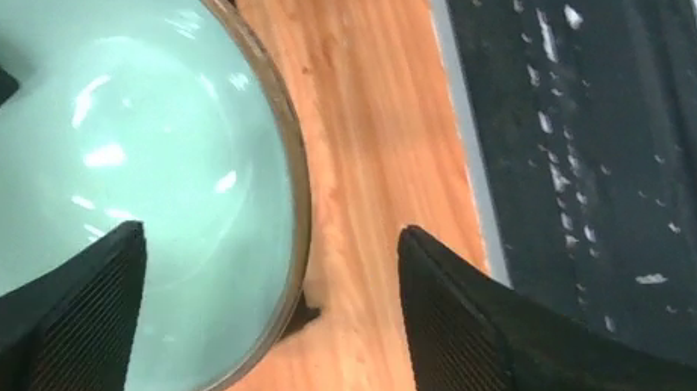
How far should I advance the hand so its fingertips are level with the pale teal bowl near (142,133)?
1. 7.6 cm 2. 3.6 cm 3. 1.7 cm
2.
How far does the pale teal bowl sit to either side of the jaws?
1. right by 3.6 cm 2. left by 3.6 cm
2.
